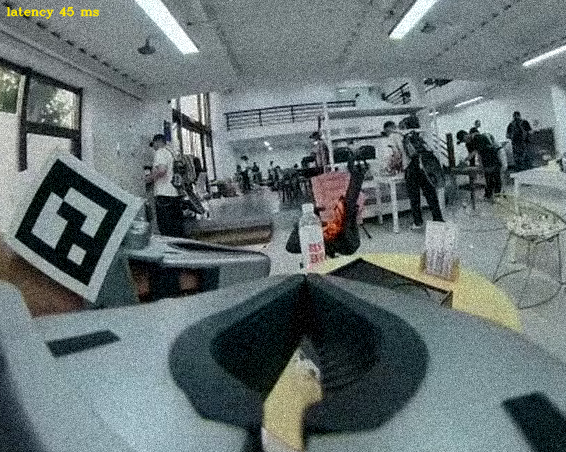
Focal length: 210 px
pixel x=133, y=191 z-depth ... 2.8 m
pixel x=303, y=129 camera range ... 4.3 m
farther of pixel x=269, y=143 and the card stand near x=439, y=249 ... pixel x=269, y=143
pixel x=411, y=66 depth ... 2.9 m
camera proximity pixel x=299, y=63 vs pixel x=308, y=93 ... pixel x=299, y=63
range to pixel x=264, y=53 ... 2.6 m
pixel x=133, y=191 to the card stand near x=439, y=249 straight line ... 3.5 m
